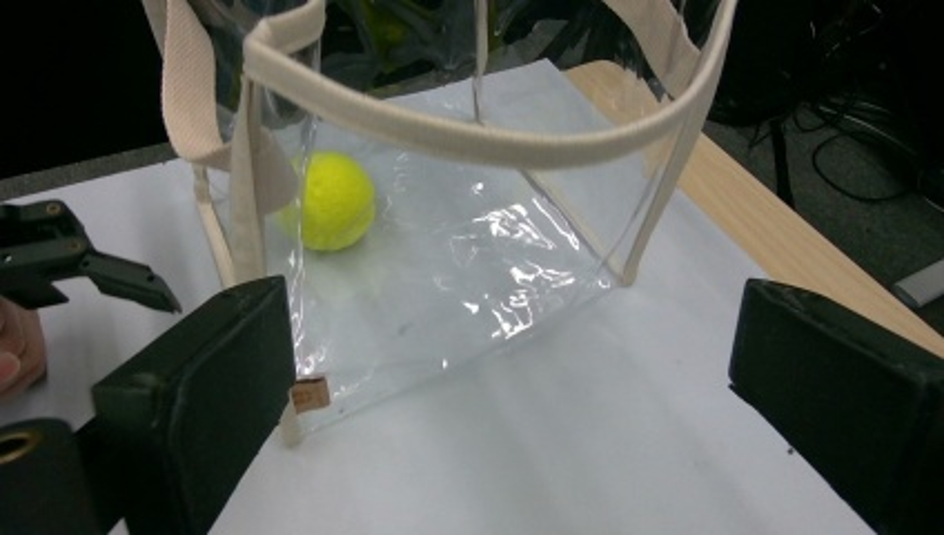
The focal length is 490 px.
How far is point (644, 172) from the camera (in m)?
0.414
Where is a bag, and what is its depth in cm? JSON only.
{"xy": [513, 117], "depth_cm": 44.4}
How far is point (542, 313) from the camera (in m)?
0.328
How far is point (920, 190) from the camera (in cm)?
134.5
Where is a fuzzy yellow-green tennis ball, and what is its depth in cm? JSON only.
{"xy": [339, 186], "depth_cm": 32.4}
